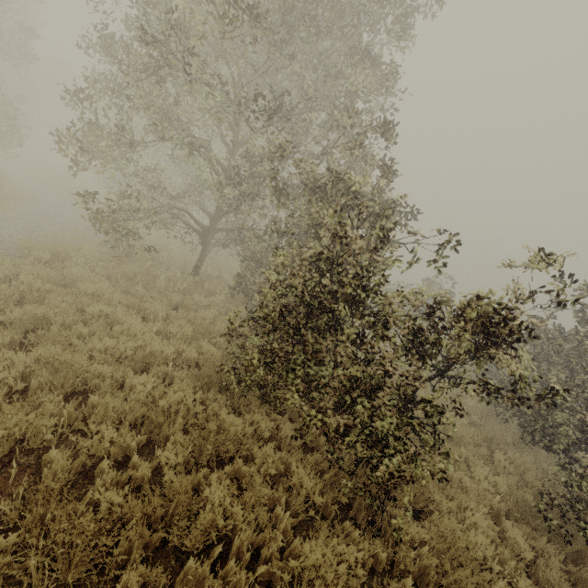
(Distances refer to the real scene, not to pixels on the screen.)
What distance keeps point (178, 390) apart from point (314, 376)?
7.93ft

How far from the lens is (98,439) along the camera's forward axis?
4164 mm

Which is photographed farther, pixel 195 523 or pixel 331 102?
pixel 331 102

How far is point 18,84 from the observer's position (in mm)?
27469

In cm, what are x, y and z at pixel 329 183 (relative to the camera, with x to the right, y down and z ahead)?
(70, -219, 581)

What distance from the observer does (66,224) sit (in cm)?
1361

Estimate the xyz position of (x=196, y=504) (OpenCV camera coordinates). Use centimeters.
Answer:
(-112, 242, 338)

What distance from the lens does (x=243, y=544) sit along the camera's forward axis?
334 cm

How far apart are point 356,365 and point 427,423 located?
125 cm

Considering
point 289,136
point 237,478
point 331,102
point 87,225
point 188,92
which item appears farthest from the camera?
point 87,225

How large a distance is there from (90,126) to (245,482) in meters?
10.8

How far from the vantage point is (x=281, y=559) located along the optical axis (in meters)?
3.49

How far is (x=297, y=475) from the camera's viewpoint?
13.7 feet

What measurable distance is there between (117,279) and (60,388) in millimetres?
5322

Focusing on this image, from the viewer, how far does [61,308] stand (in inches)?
240

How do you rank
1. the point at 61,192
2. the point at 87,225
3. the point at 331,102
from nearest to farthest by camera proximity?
the point at 331,102 → the point at 87,225 → the point at 61,192

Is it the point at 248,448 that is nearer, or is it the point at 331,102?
the point at 248,448

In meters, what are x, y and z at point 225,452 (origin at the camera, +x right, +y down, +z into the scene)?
(-1.08, 2.51, 4.65)

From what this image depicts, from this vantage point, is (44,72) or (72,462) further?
(44,72)

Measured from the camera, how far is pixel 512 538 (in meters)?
4.85

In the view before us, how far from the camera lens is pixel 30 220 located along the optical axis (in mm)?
12125

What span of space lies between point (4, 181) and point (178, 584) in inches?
821
